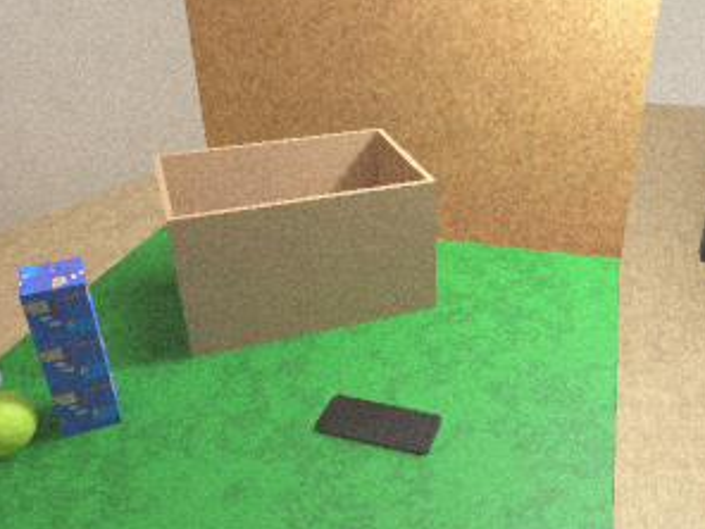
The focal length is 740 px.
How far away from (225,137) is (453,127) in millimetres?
503

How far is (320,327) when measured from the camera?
3.755 ft

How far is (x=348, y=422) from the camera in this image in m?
0.946

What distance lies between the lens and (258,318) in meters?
1.106

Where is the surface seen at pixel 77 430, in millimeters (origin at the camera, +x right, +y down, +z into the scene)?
(-342, 208, 970)

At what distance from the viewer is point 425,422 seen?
3.069ft

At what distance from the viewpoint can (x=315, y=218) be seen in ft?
3.472

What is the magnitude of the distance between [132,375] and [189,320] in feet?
0.362

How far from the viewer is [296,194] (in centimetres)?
130.8

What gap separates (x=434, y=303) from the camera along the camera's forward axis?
1186mm

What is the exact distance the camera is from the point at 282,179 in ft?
4.230

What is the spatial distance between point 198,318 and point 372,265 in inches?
10.29

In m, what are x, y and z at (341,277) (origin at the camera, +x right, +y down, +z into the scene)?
(-0.014, 0.019, 1.115)

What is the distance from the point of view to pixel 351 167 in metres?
1.315

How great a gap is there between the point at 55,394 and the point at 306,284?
357 mm

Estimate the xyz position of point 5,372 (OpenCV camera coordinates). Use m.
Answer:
(-0.484, 0.153, 1.102)
